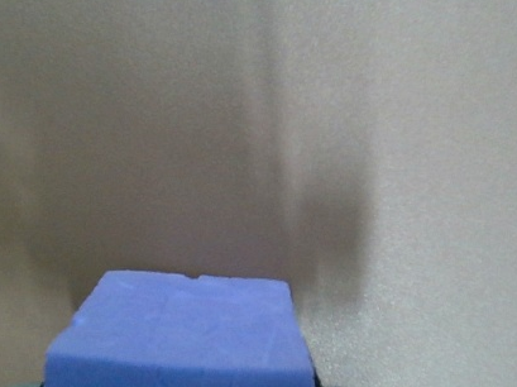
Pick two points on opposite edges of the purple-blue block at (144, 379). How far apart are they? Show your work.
Physical size ≈ 5.9 cm
Edge pixels: (46, 379), (312, 379)
Size in the image = 312 - 46 = 266 px
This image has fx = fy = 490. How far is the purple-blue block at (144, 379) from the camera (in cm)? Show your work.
Depth = focal length * physical size / size in the image = 490 * 5.9 / 266 = 10.9 cm
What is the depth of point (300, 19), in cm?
14.6
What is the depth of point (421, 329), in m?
0.160
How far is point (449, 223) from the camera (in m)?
0.153
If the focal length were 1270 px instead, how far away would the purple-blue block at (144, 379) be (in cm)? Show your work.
Depth = focal length * physical size / size in the image = 1270 * 5.9 / 266 = 28.2 cm
